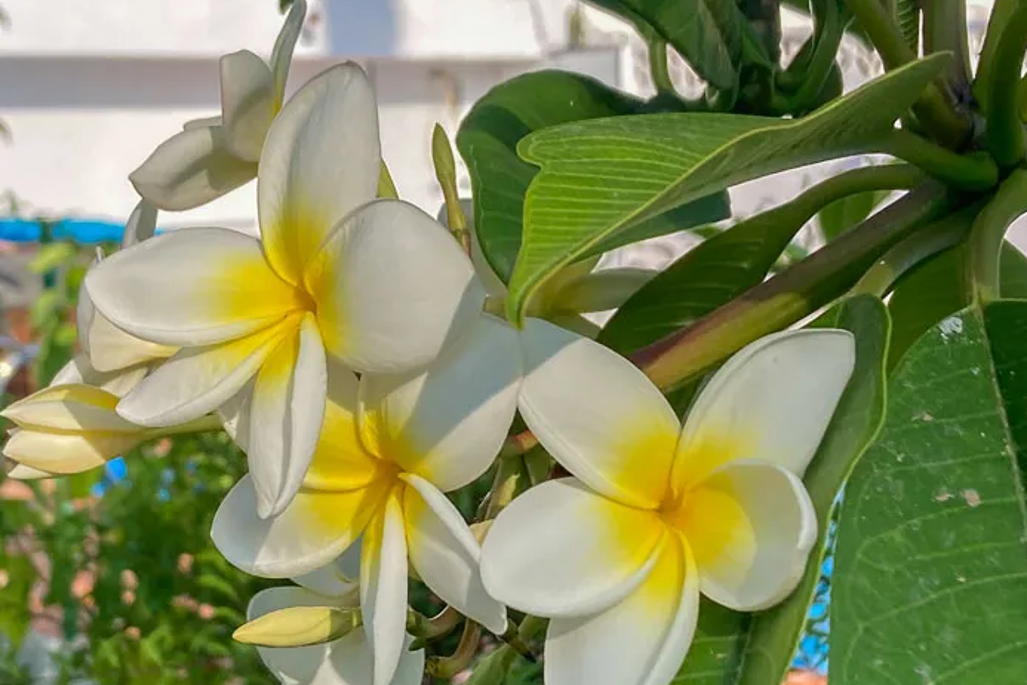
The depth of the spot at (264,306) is 59.6 centimetres.
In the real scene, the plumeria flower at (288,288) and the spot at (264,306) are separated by 0.7 centimetres, point to point.
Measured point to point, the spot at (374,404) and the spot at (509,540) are 4.7 centimetres apart.
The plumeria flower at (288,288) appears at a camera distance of 59.7 centimetres.
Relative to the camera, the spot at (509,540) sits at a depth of 58.6 centimetres.
